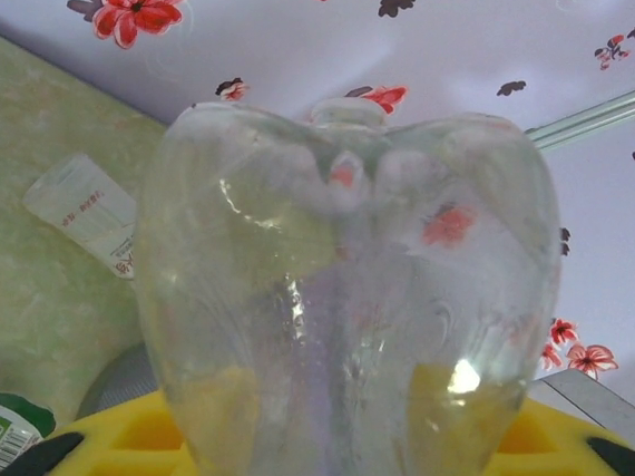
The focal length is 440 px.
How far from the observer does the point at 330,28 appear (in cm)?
50.2

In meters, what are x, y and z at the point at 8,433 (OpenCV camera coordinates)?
(-0.197, 0.124, 0.284)

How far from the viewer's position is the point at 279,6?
0.46 m

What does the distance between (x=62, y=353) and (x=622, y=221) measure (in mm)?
793

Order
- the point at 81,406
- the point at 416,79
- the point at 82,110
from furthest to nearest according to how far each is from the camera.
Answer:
the point at 416,79
the point at 82,110
the point at 81,406

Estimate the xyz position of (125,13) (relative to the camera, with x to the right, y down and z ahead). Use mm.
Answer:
(-197, -230, 443)

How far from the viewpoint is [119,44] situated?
476 mm

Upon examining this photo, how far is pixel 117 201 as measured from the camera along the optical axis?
0.40 m

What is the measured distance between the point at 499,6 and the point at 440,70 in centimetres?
11.0

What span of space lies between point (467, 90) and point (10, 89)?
1.883 ft

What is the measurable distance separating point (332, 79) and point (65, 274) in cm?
39.5

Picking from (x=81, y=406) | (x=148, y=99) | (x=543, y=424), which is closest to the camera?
(x=543, y=424)

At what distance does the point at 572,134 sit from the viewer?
751 millimetres

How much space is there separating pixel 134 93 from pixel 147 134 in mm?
53

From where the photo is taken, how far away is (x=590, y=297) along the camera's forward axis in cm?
69.8

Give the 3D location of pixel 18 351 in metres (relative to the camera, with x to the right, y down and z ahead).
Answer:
(-0.242, 0.092, 0.359)

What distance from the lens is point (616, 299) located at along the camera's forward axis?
68.0 centimetres

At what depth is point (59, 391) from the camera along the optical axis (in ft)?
1.23

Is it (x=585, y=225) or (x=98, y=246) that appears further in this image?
(x=585, y=225)

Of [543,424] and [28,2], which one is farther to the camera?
[28,2]

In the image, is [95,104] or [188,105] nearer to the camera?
[95,104]

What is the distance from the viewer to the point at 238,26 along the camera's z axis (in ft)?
1.57
